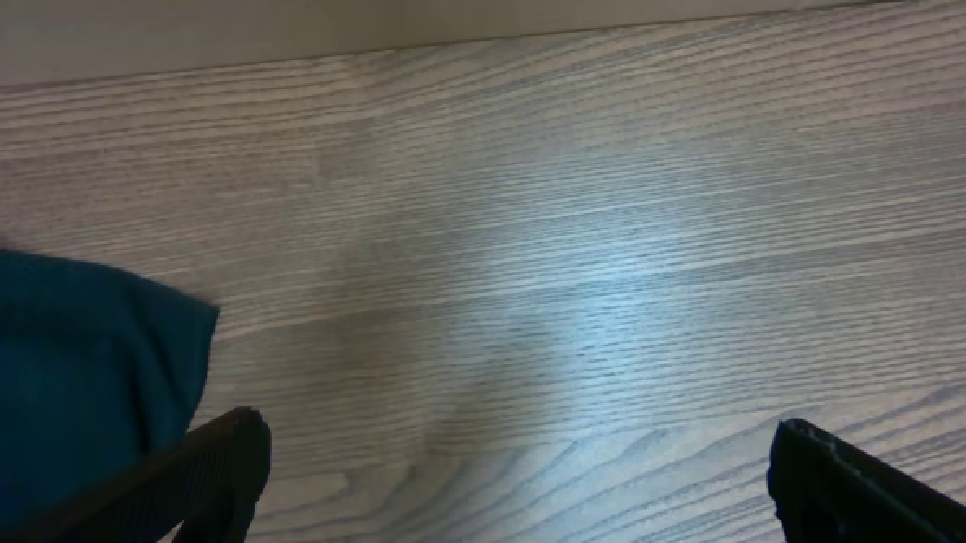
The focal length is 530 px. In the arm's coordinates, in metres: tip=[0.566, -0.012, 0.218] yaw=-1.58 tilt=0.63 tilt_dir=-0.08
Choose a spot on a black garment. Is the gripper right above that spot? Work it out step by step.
Black garment: at (106, 334)
Going straight down, the gripper lands at: (500, 371)
Gap right in the picture ≈ -0.222 m
Gap up in the picture ≈ 0.018 m
Picture right, in the arm's axes = (cos(yaw), sin(yaw)) = (cos(-1.58), sin(-1.58)) = (-0.009, -1.000)
Picture up, in the arm's axes = (-sin(yaw), cos(yaw)) = (1.000, -0.009)
Move = gap right * picture right + gap up * picture up = -0.222 * (-0.009, -1.000) + 0.018 * (1.000, -0.009) = (0.020, 0.222) m
New position = tip + move = (0.566, -0.012) + (0.020, 0.222) = (0.586, 0.210) m
Length of the move = sqrt(0.020^2 + 0.222^2) = 0.223 m
Lined up (within 0.02 m)? 0.223 >= 0.02, so no
